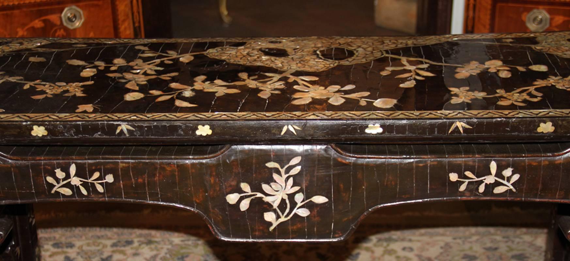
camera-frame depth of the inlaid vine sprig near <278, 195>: 4.4 feet
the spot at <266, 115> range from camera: 4.3 feet
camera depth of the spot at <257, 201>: 4.4 feet
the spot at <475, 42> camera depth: 5.3 feet
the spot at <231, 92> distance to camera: 4.6 feet
